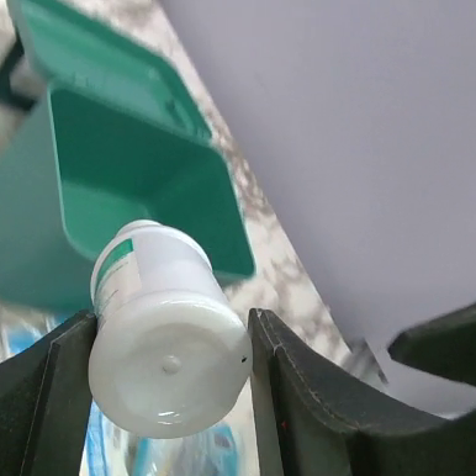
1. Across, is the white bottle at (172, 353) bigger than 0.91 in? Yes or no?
yes
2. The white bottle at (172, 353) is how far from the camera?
5.0 in
